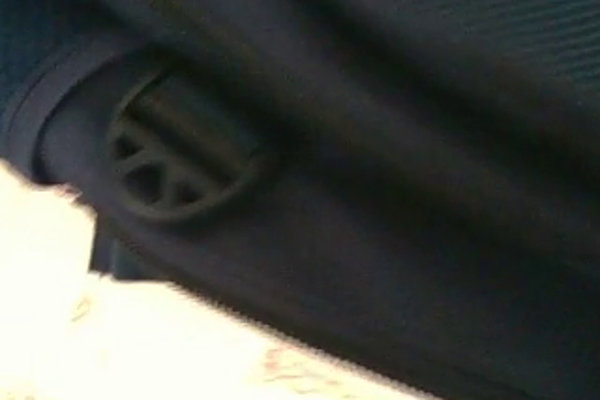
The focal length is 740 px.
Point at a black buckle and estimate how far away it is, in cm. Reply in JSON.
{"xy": [184, 154], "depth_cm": 14.8}
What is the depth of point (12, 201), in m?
0.308
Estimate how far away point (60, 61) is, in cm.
15.3
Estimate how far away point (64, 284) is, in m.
0.293
